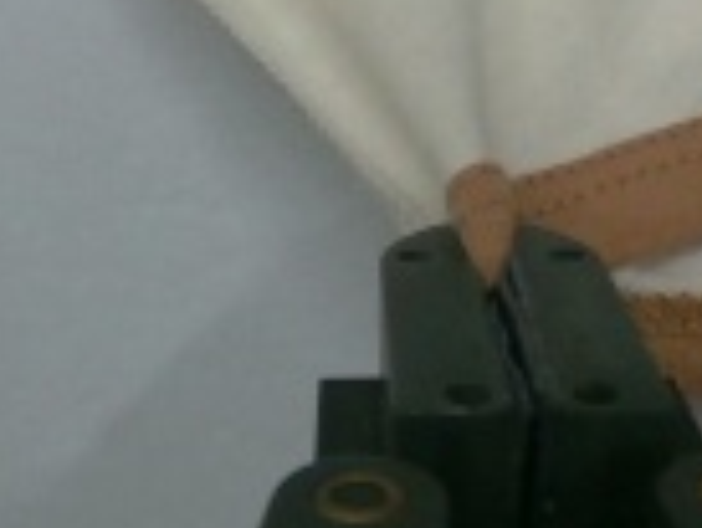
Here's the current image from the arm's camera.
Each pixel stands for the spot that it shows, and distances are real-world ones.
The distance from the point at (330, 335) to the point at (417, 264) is 3.0 cm.
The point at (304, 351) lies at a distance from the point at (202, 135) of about 2.9 cm.
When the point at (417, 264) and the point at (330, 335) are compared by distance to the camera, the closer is the point at (417, 264).
